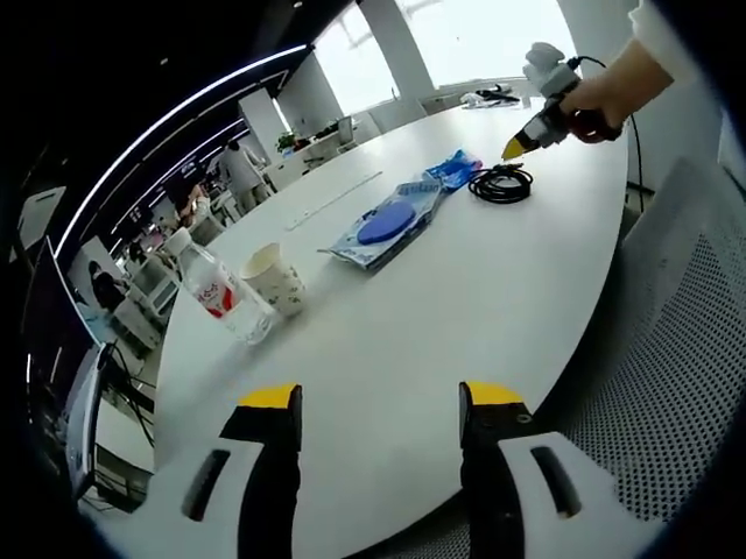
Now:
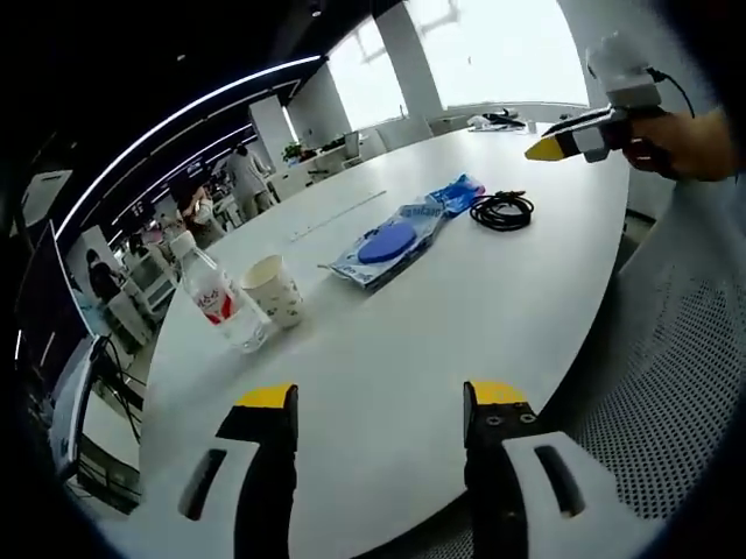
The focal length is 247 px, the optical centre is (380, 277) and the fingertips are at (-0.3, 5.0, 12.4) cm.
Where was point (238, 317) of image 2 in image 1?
[240, 308]
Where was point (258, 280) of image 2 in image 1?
[257, 269]
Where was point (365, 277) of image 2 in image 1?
[365, 258]
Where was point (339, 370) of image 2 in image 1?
[344, 357]
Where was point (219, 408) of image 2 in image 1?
[226, 403]
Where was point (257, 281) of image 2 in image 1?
[256, 270]
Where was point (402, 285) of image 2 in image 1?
[404, 265]
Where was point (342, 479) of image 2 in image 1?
[347, 473]
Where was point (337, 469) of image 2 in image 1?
[343, 463]
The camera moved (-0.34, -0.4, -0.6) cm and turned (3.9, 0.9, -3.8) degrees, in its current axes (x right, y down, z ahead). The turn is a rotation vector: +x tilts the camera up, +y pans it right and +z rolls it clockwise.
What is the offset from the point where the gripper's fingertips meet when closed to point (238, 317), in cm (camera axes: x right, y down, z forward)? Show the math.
Match in image 1: (240, 308)
Lens distortion: too large to triangulate
Estimated depth ≈ 26.3 cm
Right of the camera ≈ -17.4 cm
Down from the camera ≈ 4.9 cm
From the fingertips = (right, down, depth) - fingertips = (-17.4, 4.9, 26.3) - (-0.3, 5.0, 12.4) = (-17.1, -0.1, 13.9) cm
If I closed now, would that point be between the fingertips? no
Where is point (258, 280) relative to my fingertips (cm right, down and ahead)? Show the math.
Match in image 1: (257, 269)
Lens distortion: small
Without the rotation = (257, 269) rotated by (-3.9, -0.9, 3.8) degrees = (252, 277)
Parallax in x = 252 - 258 = -6 px, too small to triangulate
Estimated depth ≈ 30.1 cm
Right of the camera ≈ -16.3 cm
Down from the camera ≈ 0.3 cm
From the fingertips = (right, down, depth) - fingertips = (-16.3, 0.3, 30.1) - (-0.3, 5.0, 12.4) = (-16.0, -4.7, 17.7) cm
If I closed now, would that point be between the fingertips? no
